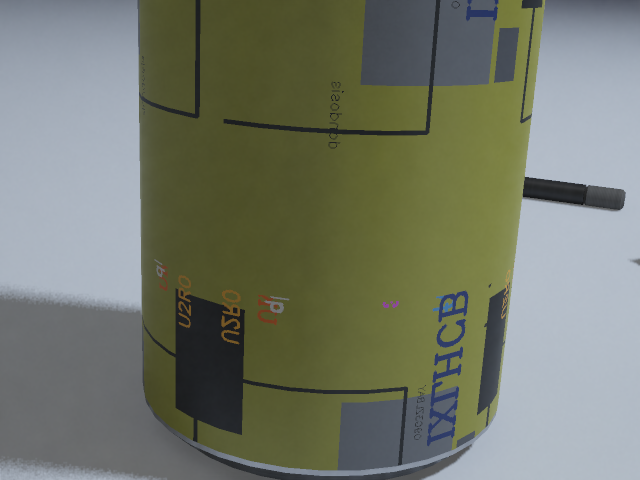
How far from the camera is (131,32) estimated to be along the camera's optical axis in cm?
94.4

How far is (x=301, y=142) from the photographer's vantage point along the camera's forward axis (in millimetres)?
123

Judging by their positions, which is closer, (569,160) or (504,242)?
(504,242)

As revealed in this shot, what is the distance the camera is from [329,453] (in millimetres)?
137

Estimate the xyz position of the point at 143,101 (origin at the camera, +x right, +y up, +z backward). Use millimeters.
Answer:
(-28, 22, -142)

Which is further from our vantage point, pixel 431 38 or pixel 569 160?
pixel 569 160

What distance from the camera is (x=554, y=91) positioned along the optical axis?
2.085 feet

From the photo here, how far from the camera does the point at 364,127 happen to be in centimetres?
12.2

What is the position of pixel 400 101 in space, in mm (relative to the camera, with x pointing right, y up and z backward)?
(11, 19, -122)

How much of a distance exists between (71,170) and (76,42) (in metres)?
0.514

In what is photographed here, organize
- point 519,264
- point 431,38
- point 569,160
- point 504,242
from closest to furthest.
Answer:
point 431,38
point 504,242
point 519,264
point 569,160

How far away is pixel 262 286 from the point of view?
0.428 ft

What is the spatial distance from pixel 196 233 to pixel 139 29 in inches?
1.37

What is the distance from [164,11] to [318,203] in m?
0.036

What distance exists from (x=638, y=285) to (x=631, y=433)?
0.087 meters

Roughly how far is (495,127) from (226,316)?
1.92 inches

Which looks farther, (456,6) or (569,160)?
(569,160)

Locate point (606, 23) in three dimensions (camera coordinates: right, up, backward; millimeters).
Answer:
(507, 383, -1587)

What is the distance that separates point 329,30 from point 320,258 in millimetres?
32

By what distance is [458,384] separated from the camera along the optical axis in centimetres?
14.2

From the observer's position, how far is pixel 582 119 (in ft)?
1.700

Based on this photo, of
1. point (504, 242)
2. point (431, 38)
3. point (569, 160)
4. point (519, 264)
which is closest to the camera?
point (431, 38)

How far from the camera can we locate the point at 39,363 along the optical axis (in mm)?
180
